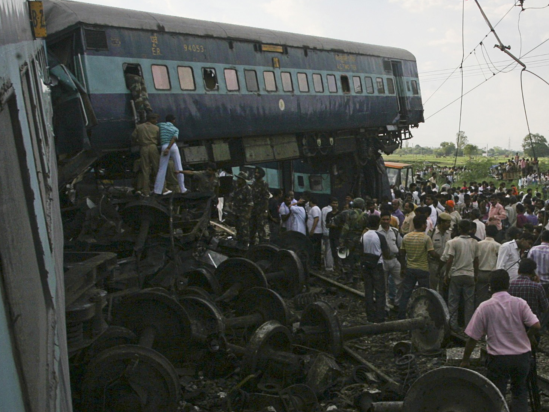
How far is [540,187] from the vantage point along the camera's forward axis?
150 ft

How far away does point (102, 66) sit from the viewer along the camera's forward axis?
11667 millimetres

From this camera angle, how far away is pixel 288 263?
1078 centimetres

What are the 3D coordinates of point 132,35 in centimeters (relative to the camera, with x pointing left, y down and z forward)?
(273, -329, 1224)

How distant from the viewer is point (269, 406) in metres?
5.62

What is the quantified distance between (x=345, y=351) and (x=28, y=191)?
659 cm

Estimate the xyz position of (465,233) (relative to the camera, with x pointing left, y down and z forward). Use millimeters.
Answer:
(-2470, 357, 8409)

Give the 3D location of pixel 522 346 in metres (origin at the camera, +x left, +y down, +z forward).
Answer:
(-2.07, 1.18, 5.46)

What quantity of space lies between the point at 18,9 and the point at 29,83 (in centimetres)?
59

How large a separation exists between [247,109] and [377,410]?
34.2ft

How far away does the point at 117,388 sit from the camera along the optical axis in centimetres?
549

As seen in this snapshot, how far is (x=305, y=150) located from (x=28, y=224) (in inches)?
643

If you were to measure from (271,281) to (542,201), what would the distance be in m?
11.3

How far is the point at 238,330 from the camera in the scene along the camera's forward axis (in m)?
8.43

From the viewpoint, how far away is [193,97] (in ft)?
44.5

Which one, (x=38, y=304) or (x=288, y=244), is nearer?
(x=38, y=304)

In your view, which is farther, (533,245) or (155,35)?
(155,35)

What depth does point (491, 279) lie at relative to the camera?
5.61 meters

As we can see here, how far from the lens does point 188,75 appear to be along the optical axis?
44.1ft

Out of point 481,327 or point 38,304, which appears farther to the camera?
point 481,327

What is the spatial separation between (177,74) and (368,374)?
8165 mm

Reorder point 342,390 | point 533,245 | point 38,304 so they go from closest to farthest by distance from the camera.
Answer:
point 38,304, point 342,390, point 533,245

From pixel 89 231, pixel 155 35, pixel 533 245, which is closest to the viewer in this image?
pixel 89 231
